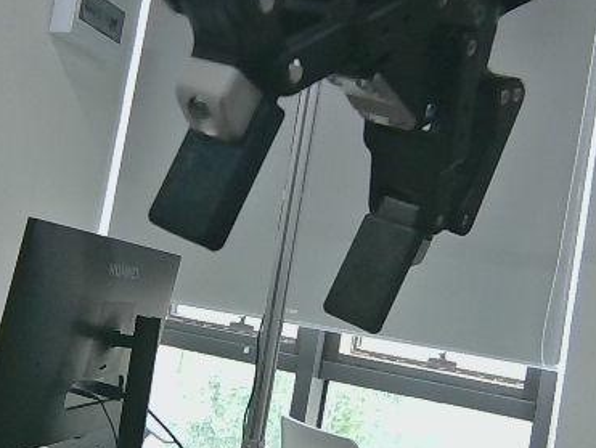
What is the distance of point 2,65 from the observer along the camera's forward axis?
2.115 meters

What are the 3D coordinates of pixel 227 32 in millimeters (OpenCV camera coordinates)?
(-20, -54, 211)

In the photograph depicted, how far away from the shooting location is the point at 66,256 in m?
0.991

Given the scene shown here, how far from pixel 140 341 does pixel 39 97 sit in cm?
143.3

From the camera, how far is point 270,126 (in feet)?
0.793

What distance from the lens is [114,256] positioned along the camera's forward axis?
108.8cm

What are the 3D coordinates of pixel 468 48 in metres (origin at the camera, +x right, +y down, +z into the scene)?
(0.061, -0.063, 0.271)

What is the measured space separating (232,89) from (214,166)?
34mm

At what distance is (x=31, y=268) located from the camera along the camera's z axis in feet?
3.071

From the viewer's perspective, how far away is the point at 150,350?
1.063 metres

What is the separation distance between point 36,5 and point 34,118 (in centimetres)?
32.4

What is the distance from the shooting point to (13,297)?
0.916 meters

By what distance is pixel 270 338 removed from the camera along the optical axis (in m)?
1.495

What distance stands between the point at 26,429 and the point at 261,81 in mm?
864

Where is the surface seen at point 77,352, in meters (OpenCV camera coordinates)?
(-0.304, 0.178, 1.024)

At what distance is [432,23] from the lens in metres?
0.261
